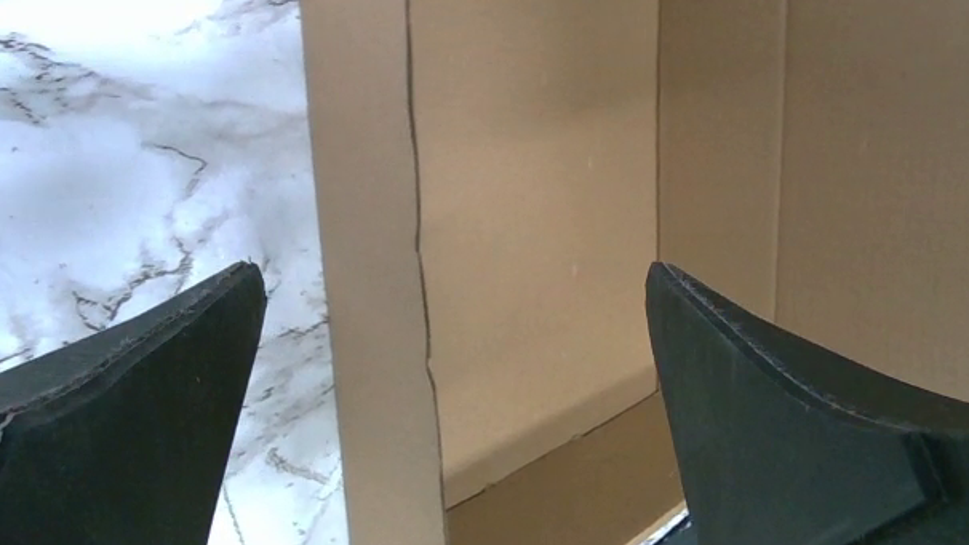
### How much reach is still needed along the approach axis to get level with the paper box located at (x=536, y=119)?
a) 6.6 centimeters
b) 12.0 centimeters
b

### what sideways move puts the gripper in line with the paper box located at (x=536, y=119)?
a) 2.8 centimeters to the right
b) 2.8 centimeters to the left
a

